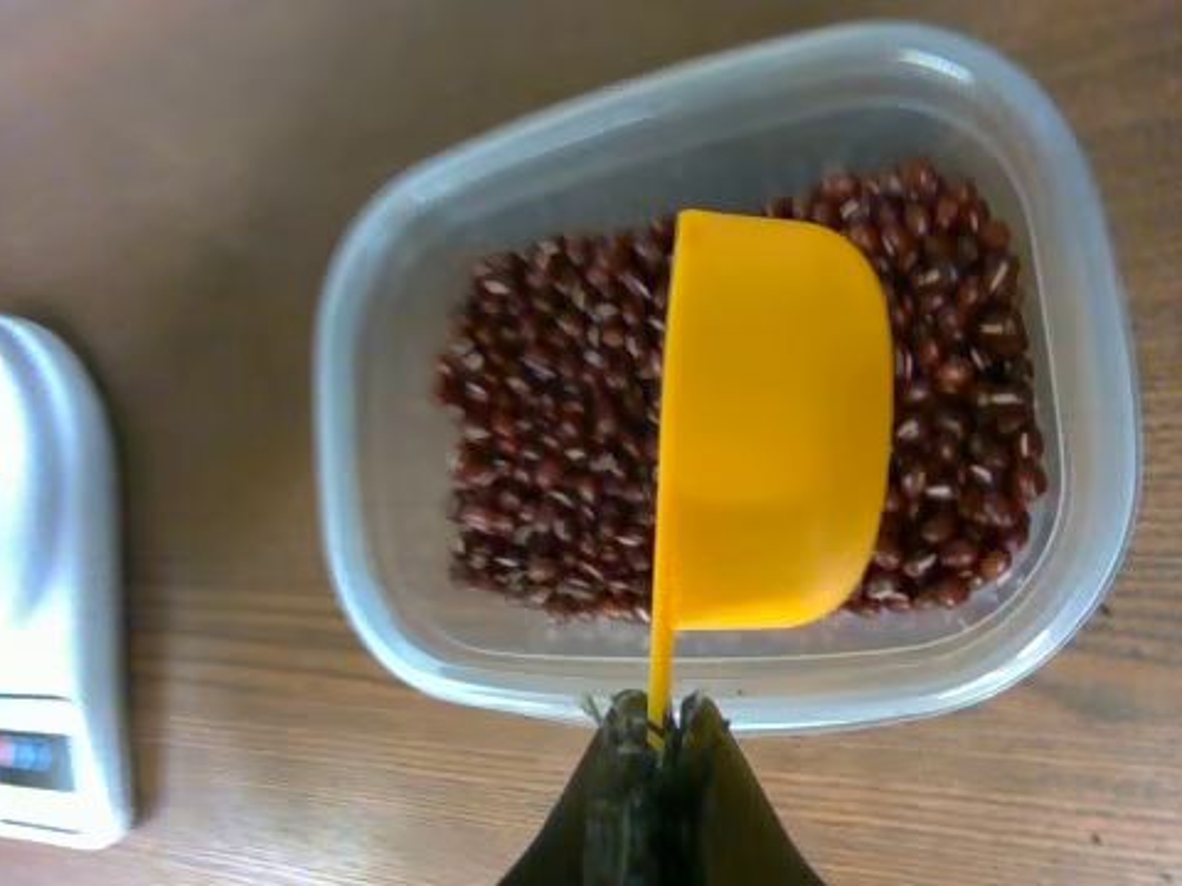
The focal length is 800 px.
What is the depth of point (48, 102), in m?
0.378
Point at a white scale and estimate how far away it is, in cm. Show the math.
Position in the image: (11, 754)
Edges: (13, 318), (13, 835)
Size in pixels = 835 - 318 = 517 px
True size ≈ 21.5 cm
Distance from the camera = focal length · true size / size in pixels = 800 · 21.5 / 517 = 33.3 cm
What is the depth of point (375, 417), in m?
0.186
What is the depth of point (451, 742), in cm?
25.4
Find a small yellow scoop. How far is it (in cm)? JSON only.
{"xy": [776, 321], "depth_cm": 10.3}
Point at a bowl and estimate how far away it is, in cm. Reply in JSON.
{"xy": [712, 136], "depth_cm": 15.4}
